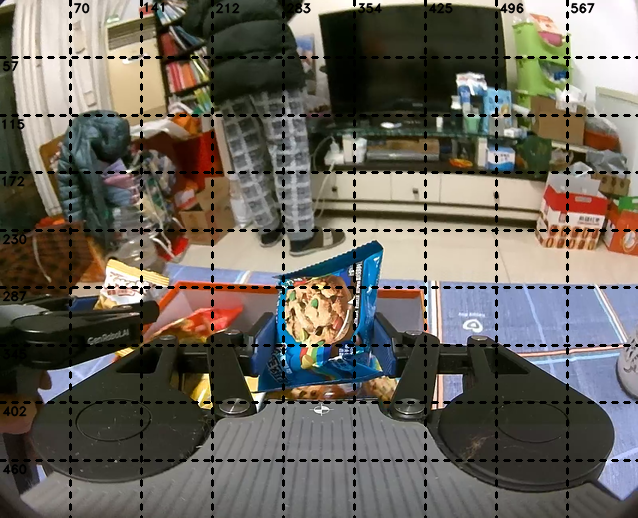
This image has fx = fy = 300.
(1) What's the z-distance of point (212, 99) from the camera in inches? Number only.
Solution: 41
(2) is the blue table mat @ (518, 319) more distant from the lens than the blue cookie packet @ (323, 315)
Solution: yes
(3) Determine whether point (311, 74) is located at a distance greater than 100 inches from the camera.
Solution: no
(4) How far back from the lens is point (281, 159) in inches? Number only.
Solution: 45
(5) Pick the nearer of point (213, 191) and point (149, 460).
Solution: point (149, 460)
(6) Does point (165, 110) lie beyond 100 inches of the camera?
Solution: no
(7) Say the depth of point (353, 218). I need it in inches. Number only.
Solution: 61
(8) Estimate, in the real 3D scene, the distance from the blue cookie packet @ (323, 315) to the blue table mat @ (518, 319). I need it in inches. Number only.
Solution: 13
